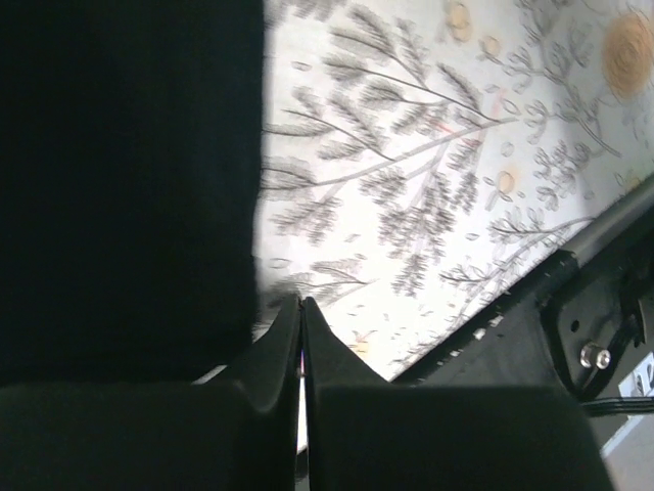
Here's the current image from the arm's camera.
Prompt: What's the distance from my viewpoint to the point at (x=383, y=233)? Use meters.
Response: 0.166 meters

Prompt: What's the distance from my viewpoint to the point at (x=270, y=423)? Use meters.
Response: 0.044 meters

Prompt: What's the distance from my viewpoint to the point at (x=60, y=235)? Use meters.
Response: 0.115 meters

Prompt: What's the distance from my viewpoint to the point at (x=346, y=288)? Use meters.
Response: 0.162 meters

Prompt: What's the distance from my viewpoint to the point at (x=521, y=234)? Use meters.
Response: 0.201 meters

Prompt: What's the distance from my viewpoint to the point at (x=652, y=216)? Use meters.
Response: 0.234 meters

